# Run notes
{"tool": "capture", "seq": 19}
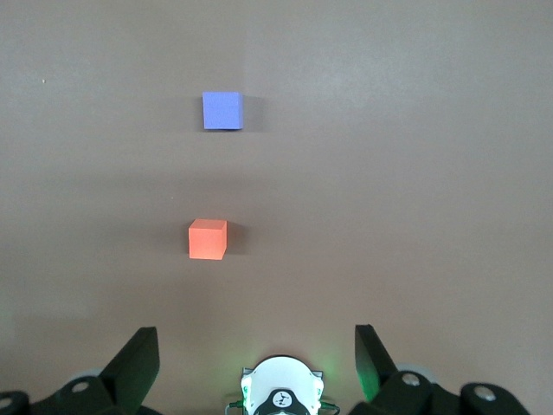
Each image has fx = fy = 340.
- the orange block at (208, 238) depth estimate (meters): 0.628
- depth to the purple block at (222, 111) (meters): 0.562
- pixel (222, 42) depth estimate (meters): 0.594
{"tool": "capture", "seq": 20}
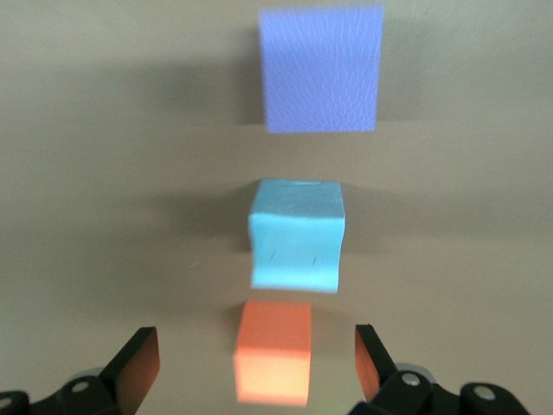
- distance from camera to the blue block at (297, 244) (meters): 0.216
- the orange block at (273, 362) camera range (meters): 0.280
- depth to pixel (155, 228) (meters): 0.300
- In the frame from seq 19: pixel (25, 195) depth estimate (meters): 0.681
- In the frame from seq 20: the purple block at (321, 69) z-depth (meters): 0.167
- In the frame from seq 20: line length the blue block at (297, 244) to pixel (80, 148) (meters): 0.196
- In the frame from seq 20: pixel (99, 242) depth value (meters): 0.314
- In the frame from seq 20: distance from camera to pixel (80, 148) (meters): 0.273
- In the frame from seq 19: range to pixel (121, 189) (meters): 0.671
